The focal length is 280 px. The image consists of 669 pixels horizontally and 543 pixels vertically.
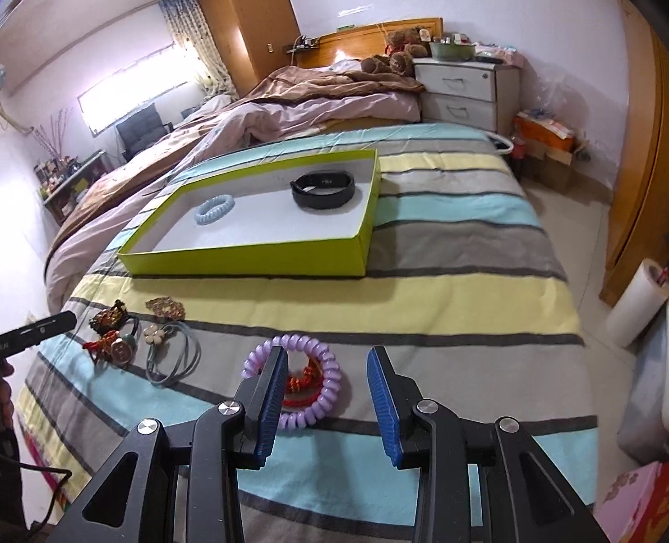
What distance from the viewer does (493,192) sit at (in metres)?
0.23

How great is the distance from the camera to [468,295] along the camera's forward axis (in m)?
0.16

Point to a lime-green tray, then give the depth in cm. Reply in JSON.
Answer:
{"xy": [246, 256], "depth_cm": 19.5}

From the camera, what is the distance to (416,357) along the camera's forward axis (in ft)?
0.46

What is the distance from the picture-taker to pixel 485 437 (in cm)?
6.4

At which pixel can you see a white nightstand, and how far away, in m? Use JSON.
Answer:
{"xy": [463, 96], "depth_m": 0.910}

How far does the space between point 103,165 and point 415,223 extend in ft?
9.27

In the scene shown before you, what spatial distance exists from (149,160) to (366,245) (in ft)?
4.84

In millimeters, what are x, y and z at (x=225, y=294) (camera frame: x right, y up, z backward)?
(-85, -18, -207)

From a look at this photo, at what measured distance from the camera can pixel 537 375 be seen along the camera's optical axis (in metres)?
0.11

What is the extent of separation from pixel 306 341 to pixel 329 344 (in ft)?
0.06

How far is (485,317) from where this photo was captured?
0.14 metres

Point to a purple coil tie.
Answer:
[303,380]

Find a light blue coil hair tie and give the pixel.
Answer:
(214,209)

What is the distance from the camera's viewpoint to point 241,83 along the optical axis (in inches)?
83.89

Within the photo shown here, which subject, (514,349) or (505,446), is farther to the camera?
(514,349)

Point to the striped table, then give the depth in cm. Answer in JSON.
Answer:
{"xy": [463, 253], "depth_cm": 18.1}

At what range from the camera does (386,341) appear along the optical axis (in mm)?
150

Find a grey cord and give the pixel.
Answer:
(174, 353)

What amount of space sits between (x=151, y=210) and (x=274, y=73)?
7.058ft

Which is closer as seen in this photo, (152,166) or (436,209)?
(436,209)

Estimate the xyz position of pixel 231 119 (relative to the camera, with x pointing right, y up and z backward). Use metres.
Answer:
(-0.317, 0.483, -0.737)
